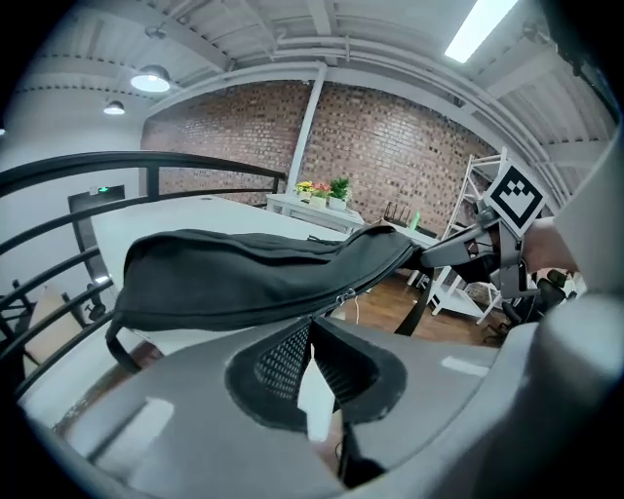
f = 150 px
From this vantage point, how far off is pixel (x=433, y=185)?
1.44 m
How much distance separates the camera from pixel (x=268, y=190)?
1.65 m
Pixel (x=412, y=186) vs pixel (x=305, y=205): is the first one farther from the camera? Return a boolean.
True
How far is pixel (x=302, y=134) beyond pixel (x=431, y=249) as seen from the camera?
1.33 m
